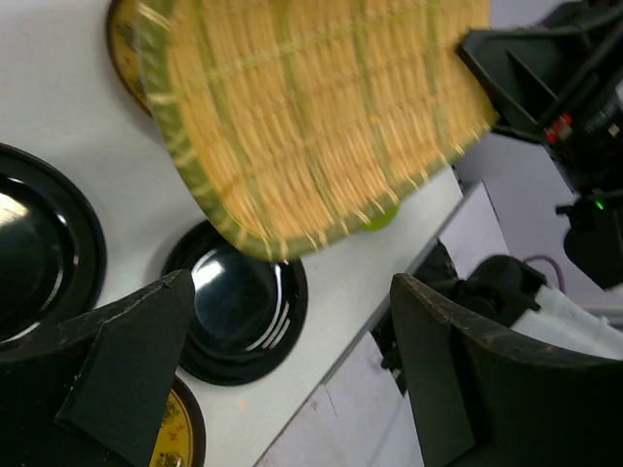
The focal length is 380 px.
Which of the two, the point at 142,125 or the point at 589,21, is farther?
the point at 142,125

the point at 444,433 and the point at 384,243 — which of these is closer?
the point at 444,433

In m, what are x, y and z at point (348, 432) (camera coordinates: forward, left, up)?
(0.425, -0.042, -0.223)

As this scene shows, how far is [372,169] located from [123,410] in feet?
0.629

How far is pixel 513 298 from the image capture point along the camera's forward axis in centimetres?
40.7

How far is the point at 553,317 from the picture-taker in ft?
1.302

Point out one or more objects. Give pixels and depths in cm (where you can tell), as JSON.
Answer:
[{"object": "black plate", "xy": [243, 313], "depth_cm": 34.8}, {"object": "green plate", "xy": [381, 220]}, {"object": "raised tray", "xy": [311, 117], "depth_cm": 22.2}]

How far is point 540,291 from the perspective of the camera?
417 millimetres

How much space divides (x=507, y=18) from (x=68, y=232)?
59.8 centimetres

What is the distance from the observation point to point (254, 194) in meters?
0.197

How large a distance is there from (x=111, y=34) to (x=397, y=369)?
1.537 feet

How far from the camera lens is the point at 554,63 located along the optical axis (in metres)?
0.248

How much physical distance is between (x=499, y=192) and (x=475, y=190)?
4.9 centimetres

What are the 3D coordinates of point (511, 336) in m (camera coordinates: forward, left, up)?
(0.084, -0.044, -0.023)

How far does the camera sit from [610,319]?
659 millimetres

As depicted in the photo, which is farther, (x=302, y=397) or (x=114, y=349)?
(x=302, y=397)

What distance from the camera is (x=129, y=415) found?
0.097m

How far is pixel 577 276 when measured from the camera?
2.237 ft
